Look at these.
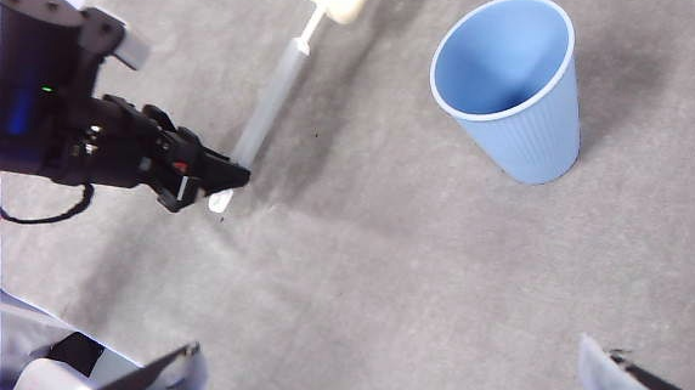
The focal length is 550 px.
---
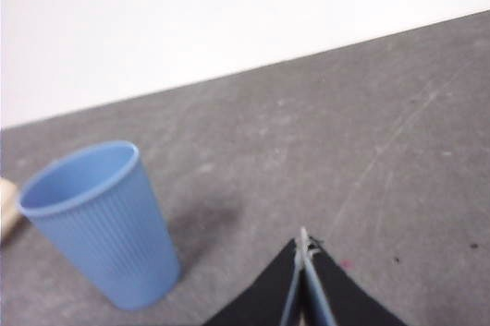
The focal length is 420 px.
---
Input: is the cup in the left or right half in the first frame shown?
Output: right
